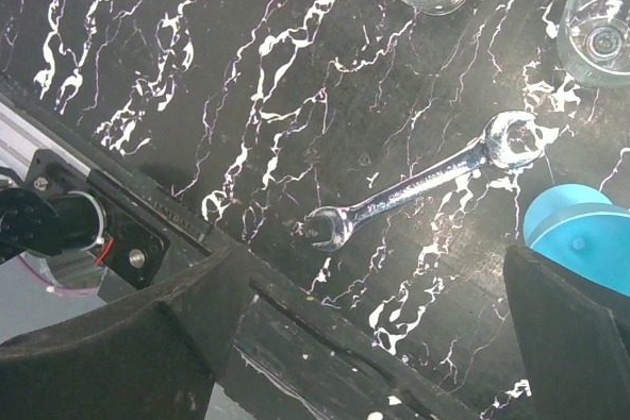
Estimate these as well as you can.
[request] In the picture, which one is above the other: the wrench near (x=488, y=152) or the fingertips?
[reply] The wrench near (x=488, y=152).
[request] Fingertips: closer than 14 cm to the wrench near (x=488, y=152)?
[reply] No.
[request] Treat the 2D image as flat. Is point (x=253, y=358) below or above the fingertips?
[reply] Below.
